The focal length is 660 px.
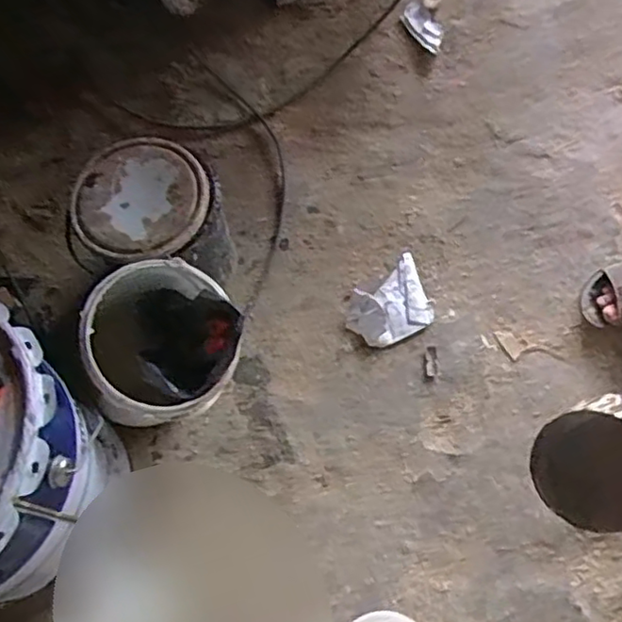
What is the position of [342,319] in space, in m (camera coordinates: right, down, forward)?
(0.048, 0.014, 1.010)

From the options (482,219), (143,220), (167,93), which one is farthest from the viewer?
(167,93)

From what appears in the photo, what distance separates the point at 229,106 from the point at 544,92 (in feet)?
1.79

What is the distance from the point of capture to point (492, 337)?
0.98 metres

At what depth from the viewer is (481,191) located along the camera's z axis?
3.550ft

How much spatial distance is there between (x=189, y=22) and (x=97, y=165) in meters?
0.46

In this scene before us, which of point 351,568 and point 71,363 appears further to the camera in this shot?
point 71,363

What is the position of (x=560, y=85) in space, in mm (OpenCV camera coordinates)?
(430, -390, 1140)

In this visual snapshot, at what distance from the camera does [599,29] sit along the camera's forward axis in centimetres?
117.9

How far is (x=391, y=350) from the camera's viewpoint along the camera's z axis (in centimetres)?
98.5

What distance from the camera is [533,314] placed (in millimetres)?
996

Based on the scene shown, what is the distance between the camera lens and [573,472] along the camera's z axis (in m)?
0.43

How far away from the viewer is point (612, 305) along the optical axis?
0.95 metres

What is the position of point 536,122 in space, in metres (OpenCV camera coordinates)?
(0.382, -0.320, 1.118)

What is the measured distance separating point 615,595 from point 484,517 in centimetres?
18.7

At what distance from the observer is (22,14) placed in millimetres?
1039

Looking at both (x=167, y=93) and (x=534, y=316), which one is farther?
(x=167, y=93)

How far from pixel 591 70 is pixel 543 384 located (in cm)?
58.3

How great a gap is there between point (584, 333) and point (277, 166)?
55.4 cm

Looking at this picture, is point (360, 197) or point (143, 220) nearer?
point (143, 220)

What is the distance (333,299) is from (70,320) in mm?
421

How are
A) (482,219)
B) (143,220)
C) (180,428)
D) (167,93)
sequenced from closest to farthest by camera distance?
1. (143,220)
2. (180,428)
3. (482,219)
4. (167,93)

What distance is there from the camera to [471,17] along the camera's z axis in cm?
119.9
